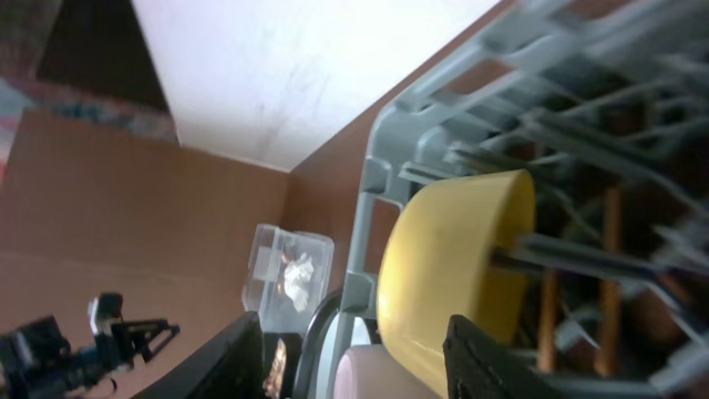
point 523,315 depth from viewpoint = 22.4 cm
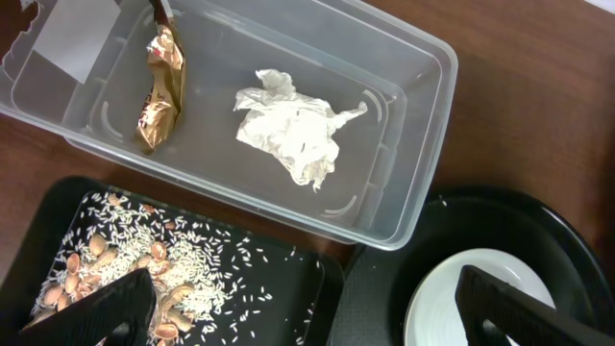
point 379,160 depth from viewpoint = 35.5 cm
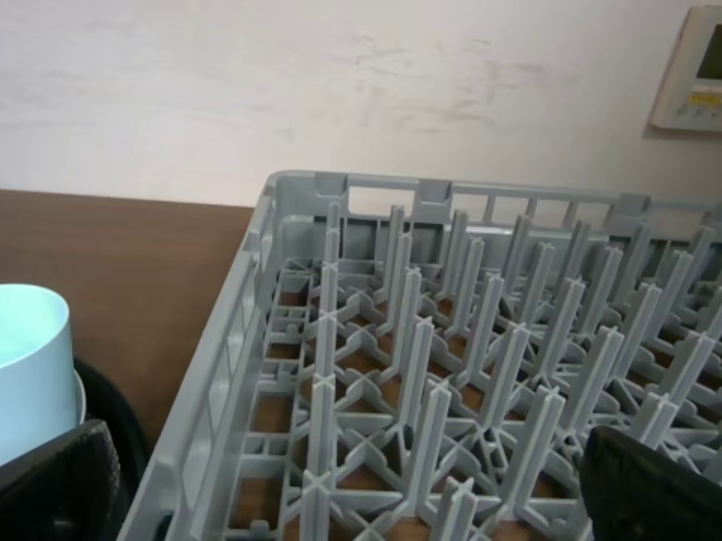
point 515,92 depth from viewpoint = 55.6 cm
